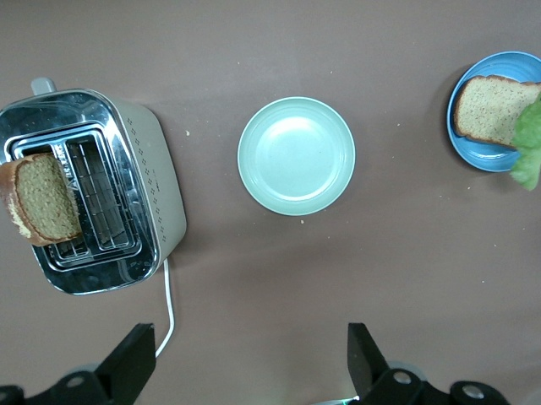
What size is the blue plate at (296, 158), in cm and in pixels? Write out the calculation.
Actual span ≈ 19.8 cm
Edges: (296, 97), (296, 214)
Apparent span = 214 − 97 = 117 px
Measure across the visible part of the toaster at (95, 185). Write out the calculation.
Actual span ≈ 24.3 cm
Edges: (60, 91), (132, 283)
Apparent span = √((132 − 60)² + (283 − 91)²) = 205 px
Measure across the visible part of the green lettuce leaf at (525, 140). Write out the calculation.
Actual span ≈ 12.9 cm
Edges: (525, 107), (525, 188)
Apparent span = 188 − 107 = 81 px
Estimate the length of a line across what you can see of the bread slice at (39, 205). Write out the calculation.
Actual span ≈ 10.1 cm
Edges: (24, 158), (52, 243)
Apparent span = √((52 − 24)² + (243 − 158)²) = 89 px
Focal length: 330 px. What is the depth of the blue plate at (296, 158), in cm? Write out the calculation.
Depth = focal length × actual span ÷ apparent span = 330 × 19.8 ÷ 117 = 55.8 cm
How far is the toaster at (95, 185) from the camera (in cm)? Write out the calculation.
Depth = focal length × actual span ÷ apparent span = 330 × 24.3 ÷ 205 = 39.1 cm
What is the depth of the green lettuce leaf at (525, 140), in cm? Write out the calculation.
Depth = focal length × actual span ÷ apparent span = 330 × 12.9 ÷ 81 = 52.6 cm
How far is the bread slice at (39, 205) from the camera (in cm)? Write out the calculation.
Depth = focal length × actual span ÷ apparent span = 330 × 10.1 ÷ 89 = 37.4 cm
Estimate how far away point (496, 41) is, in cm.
55.1
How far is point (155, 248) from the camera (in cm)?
41.6
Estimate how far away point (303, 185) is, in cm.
57.9
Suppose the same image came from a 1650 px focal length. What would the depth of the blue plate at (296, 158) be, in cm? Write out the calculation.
Depth = focal length × actual span ÷ apparent span = 1650 × 19.8 ÷ 117 = 279.2 cm
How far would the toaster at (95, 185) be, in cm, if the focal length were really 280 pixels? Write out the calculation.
Depth = focal length × actual span ÷ apparent span = 280 × 24.3 ÷ 205 = 33.2 cm
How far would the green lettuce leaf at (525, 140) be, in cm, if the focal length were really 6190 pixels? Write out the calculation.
Depth = focal length × actual span ÷ apparent span = 6190 × 12.9 ÷ 81 = 985.8 cm
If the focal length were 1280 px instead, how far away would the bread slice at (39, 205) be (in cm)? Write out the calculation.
Depth = focal length × actual span ÷ apparent span = 1280 × 10.1 ÷ 89 = 145.3 cm
